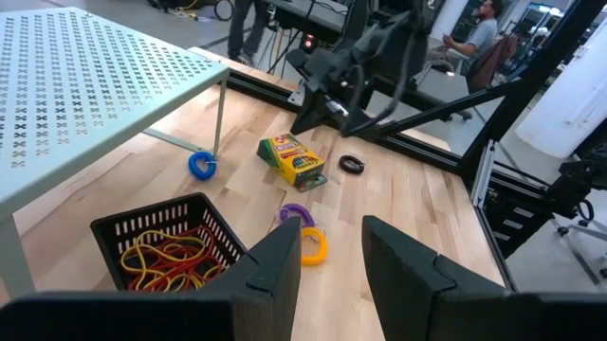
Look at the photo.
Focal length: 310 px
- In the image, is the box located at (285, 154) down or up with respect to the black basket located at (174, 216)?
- up
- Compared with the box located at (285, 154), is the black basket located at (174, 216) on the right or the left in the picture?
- left
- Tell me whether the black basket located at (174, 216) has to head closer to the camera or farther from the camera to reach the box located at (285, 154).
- farther
